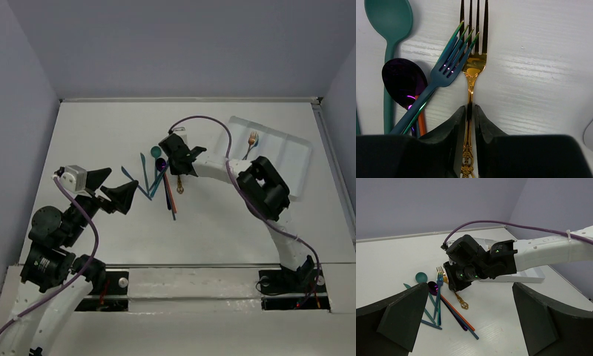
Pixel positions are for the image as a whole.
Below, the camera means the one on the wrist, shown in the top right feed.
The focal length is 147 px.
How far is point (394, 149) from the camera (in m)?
0.032
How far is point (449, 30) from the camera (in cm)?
14.0
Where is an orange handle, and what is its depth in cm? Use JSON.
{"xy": [421, 122], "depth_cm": 15.1}
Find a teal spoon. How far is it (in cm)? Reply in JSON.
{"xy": [389, 18], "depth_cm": 13.2}
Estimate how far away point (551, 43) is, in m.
0.140
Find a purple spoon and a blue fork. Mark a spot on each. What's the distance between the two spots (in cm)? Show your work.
Purple spoon: pixel (402, 79), depth ≈ 13.4 cm
Blue fork: pixel (446, 72), depth ≈ 14.0 cm
Gap in the image plane ≈ 4.1 cm
Depth gap = 14.0 − 13.4 = 0.6 cm
Total distance = √(gap in the image plane² + depth gap²) = √(4.1² + 0.6²) = 4.1 cm
